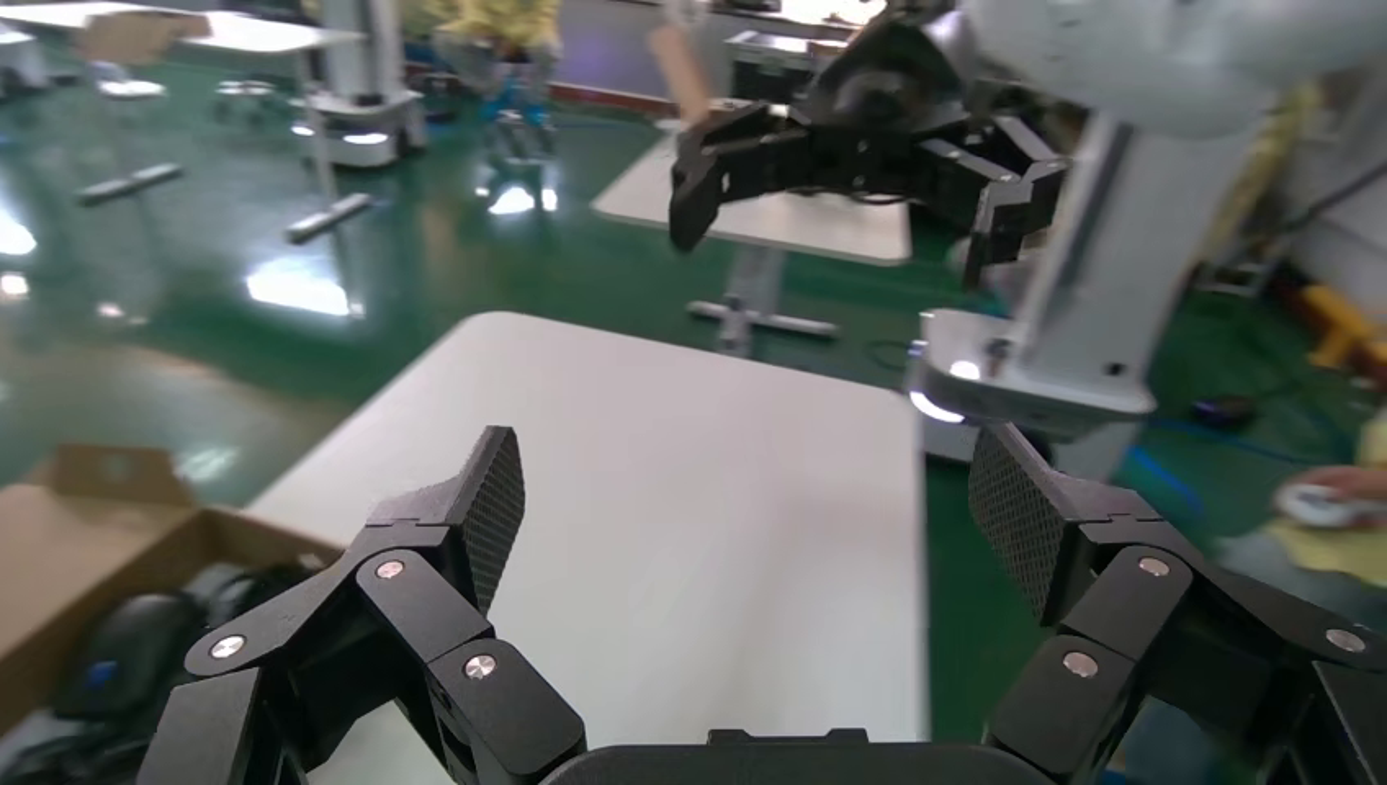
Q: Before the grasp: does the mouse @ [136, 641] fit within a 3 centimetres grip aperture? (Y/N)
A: N
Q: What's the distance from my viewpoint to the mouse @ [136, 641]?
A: Maybe 47 centimetres.
